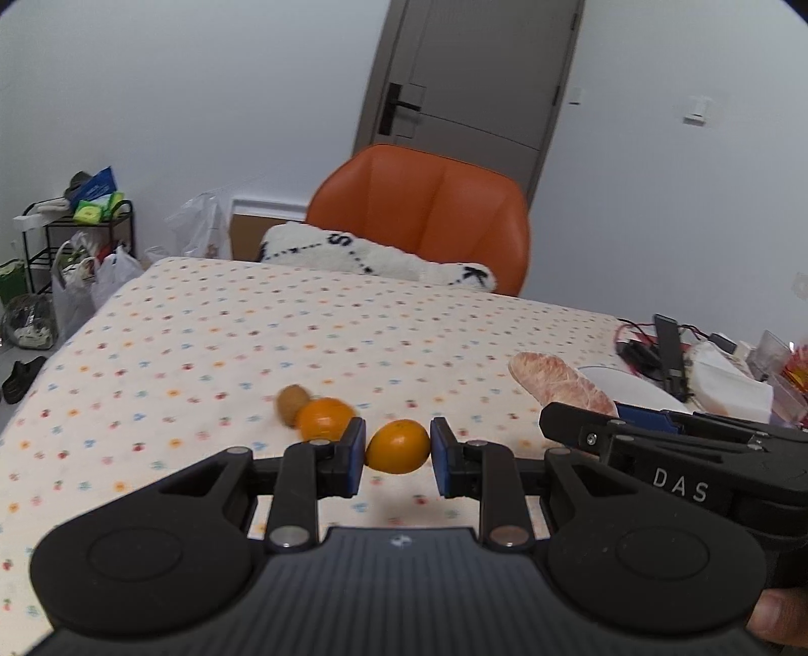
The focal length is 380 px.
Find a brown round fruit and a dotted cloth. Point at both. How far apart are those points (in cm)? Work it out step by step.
Brown round fruit: pixel (293, 397), depth ≈ 23.3 cm
Dotted cloth: pixel (175, 374), depth ≈ 24.7 cm
Gap across the image ≈ 10.2 cm
Depth gap = 24.7 − 23.3 = 1.4 cm
Total distance = √(gap across the image² + depth gap²) = √(10.2² + 1.4²) = 10.3 cm
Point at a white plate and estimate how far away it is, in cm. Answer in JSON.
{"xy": [624, 388], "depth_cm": 32.1}
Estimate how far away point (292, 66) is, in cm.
121.0
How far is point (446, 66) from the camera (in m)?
1.299
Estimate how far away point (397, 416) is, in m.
0.272
